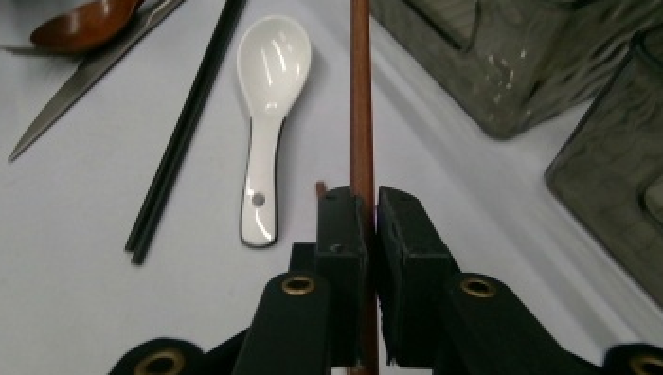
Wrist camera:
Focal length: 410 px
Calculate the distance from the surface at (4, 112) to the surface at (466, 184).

About 10.6 in apart.

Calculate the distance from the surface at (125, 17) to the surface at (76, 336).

About 7.8 in apart.

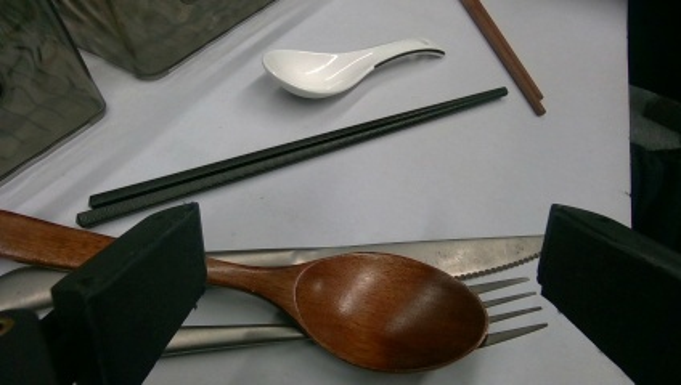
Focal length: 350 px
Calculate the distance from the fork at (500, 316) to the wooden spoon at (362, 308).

About 2.3 in apart.

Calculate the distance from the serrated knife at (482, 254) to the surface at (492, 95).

About 4.6 in apart.

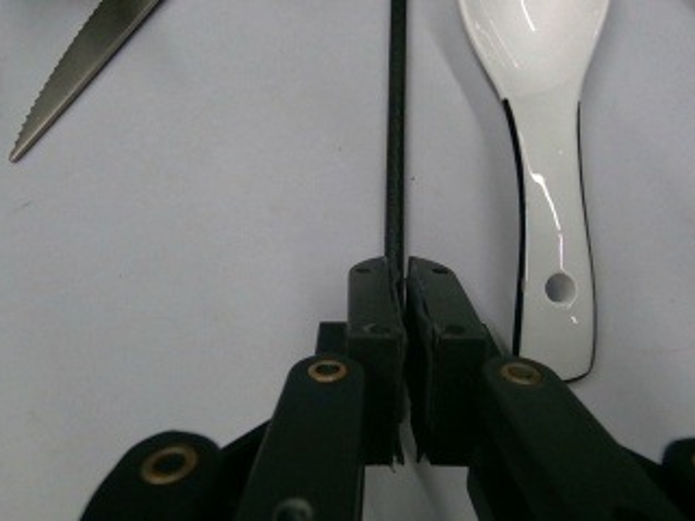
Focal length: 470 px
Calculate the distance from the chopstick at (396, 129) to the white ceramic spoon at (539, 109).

About 1.5 in apart.

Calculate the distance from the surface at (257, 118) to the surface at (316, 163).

About 0.9 in apart.

